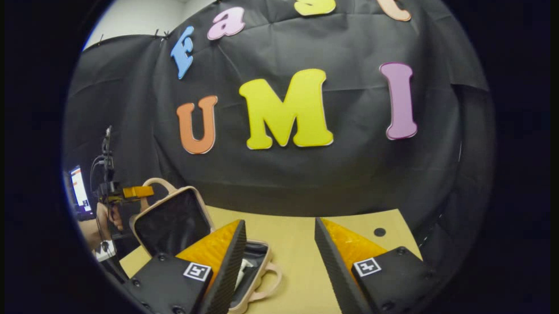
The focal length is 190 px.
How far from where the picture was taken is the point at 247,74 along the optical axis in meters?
0.712

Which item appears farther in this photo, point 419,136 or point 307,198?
point 307,198

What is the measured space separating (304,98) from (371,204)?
0.565 metres

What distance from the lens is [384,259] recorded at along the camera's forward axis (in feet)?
0.224

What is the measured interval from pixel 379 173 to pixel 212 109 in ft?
2.490

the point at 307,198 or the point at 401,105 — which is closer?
the point at 401,105

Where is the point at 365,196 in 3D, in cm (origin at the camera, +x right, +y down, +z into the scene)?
(36.4, 18.6, 71.0)

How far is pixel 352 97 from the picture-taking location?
0.613m

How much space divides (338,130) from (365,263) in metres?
0.642

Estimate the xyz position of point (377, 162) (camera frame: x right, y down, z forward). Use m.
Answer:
(0.375, 0.022, 0.649)

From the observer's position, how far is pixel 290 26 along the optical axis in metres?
0.597

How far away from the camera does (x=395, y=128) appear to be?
1.930ft

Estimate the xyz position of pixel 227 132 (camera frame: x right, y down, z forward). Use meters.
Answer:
(-0.227, -0.123, 0.790)

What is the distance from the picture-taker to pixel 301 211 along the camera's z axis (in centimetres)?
81.8

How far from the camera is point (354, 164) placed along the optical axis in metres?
0.675

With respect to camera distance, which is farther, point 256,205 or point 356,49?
point 256,205

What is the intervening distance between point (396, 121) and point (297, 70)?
1.405 feet

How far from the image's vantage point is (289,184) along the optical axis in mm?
784

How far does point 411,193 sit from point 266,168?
654 millimetres

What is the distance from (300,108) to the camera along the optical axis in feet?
2.241

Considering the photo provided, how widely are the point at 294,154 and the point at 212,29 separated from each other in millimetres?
794
